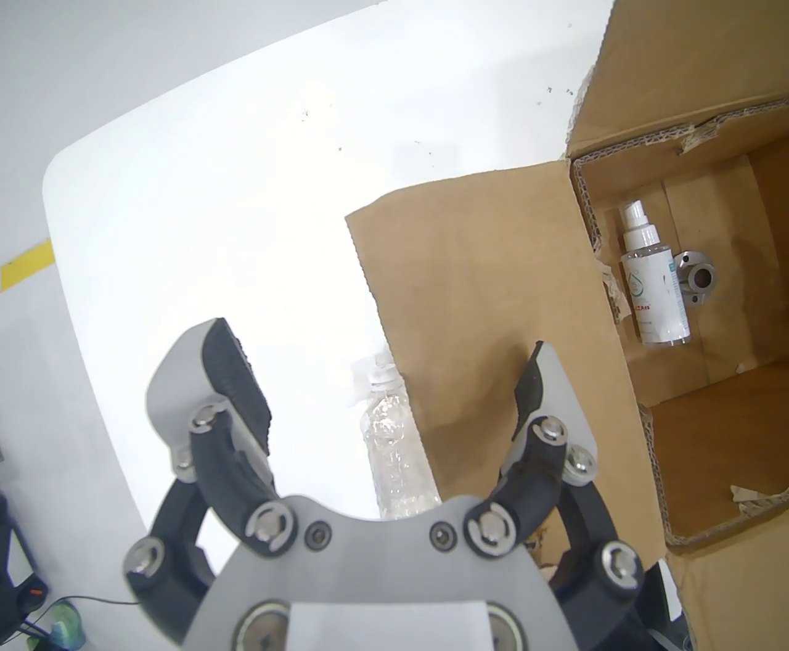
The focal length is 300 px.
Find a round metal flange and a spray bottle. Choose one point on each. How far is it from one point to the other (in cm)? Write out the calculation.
Round metal flange: pixel (696, 278), depth ≈ 27.0 cm
Spray bottle: pixel (653, 291), depth ≈ 26.0 cm
Offset across the image ≈ 6.1 cm
Depth offset = 27.0 − 26.0 = 1.0 cm
Total distance = √(offset across the image² + depth offset²) = √(6.1² + 1.0²) = 6.2 cm
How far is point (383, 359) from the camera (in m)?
0.323
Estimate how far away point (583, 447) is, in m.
0.083
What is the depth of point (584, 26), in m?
0.274
